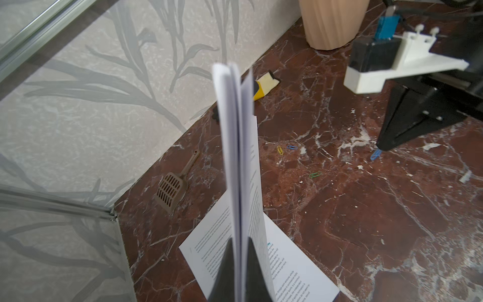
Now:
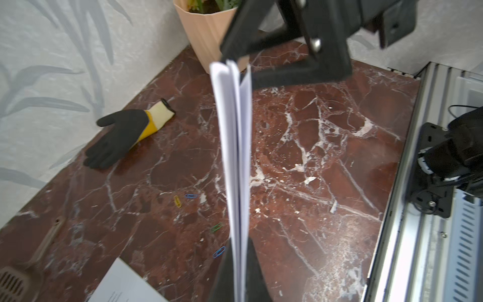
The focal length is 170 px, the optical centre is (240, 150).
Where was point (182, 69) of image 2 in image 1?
[286, 46]
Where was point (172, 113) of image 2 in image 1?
[277, 82]
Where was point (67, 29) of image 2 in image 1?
[216, 16]
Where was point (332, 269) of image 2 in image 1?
[455, 237]
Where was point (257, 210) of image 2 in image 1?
[360, 167]
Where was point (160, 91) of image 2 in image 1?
[266, 66]
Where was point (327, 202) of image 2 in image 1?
[456, 170]
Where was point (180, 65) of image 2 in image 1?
[284, 43]
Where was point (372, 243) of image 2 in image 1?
out of view
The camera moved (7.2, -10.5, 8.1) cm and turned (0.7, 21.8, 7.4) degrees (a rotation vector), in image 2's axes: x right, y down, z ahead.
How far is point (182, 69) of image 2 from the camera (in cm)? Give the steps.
In image 1: (286, 46)
Lens distortion: small, but non-square pixels can throw off triangulation
Estimated depth ~ 56.6 cm
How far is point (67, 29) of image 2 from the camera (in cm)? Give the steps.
In image 1: (216, 16)
Lens distortion: small, but non-square pixels can throw off triangulation
Estimated depth ~ 37.3 cm
